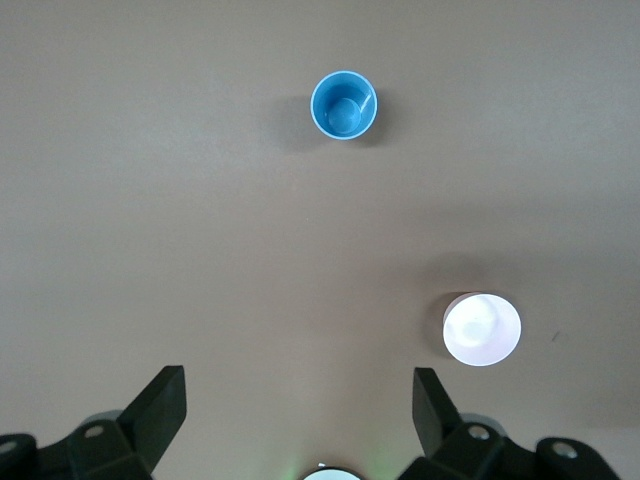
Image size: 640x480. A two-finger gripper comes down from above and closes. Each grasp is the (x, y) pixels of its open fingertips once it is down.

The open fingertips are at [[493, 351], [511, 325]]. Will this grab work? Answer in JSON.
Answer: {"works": false, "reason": "too_narrow"}

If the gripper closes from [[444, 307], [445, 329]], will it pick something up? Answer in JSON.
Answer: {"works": false, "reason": "too_narrow"}

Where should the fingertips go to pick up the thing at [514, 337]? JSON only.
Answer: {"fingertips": [[433, 315], [455, 322]]}

